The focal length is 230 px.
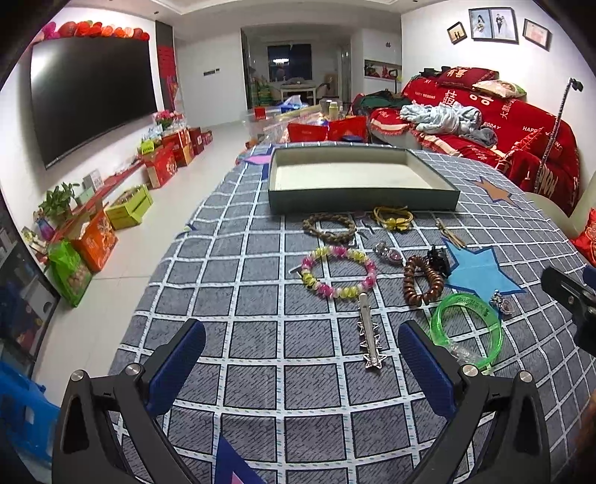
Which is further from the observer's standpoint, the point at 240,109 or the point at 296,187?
the point at 240,109

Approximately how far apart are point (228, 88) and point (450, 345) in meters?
5.153

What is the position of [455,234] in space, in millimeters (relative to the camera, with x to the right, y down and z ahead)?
(209, -28, 260)

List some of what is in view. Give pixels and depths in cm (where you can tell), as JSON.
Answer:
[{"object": "shallow grey-green tray", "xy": [363, 204], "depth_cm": 29.5}, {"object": "green bangle", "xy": [466, 330]}, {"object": "yellow hair tie", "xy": [393, 218]}, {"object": "jewelled clip", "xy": [389, 254], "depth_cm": 22.7}, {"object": "wooden clip", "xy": [449, 233], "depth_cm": 25.8}, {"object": "silver star hair clip", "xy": [369, 335], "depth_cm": 16.1}]

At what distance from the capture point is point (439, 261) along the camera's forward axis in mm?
206

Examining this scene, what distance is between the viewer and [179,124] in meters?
2.095

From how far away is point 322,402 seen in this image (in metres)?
0.131

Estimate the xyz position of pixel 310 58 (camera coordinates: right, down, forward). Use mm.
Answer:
(249, -4828, 4099)

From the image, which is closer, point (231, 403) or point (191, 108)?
point (231, 403)

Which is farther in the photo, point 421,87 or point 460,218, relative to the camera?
point 421,87

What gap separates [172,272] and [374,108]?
115.91 inches

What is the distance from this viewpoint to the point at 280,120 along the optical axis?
1.006 meters

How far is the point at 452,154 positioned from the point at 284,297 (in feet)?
4.862

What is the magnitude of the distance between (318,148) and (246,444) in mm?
480

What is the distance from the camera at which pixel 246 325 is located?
0.180m

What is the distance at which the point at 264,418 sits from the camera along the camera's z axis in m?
0.123

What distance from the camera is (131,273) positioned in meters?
1.024

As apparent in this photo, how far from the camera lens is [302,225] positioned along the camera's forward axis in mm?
281
